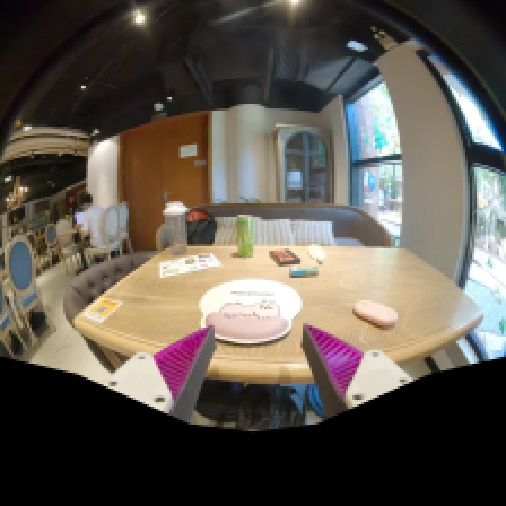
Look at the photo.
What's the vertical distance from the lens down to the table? It's 25.8 cm up.
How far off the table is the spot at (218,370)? Its height is 0.0 cm.
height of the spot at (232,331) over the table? Its height is 1.9 cm.
